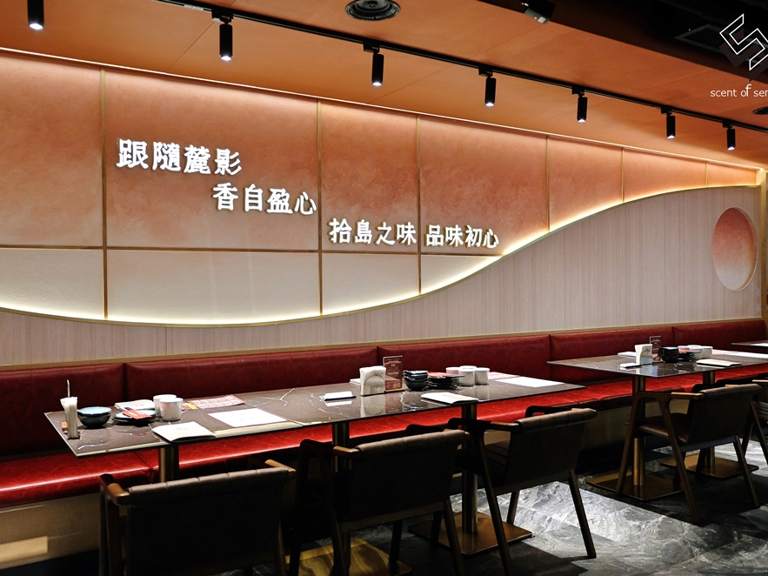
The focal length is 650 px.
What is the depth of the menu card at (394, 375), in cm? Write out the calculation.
Edge pixels: (392, 355), (393, 391)
True span: about 17.2 cm
Span in the image = sqrt((393 - 392)^2 + (391 - 355)^2) = 36 px
Depth = focal length * true span / span in the image = 650 * 17.2 / 36 = 310.6 cm
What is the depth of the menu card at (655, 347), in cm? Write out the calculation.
Edge pixels: (655, 335), (655, 362)
True span: about 17.1 cm
Span in the image = 362 - 335 = 27 px
Depth = focal length * true span / span in the image = 650 * 17.1 / 27 = 411.7 cm
